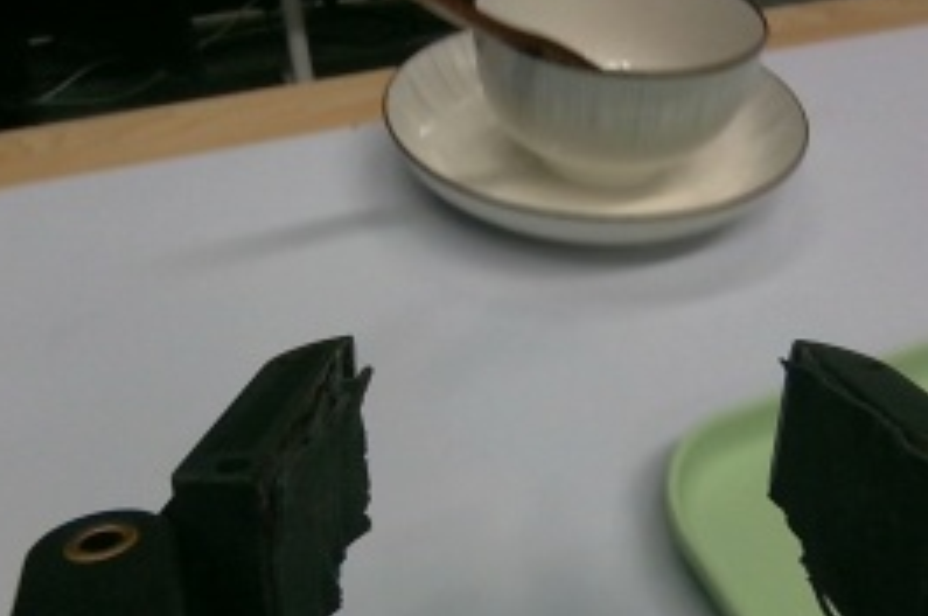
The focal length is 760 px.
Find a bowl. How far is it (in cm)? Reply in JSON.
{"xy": [674, 33], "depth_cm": 32.8}
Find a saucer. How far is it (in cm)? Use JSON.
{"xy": [719, 180], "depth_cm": 32.2}
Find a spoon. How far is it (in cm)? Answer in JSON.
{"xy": [544, 47], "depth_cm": 26.7}
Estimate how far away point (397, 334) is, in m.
0.270
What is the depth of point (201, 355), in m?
0.261
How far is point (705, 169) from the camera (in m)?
0.329
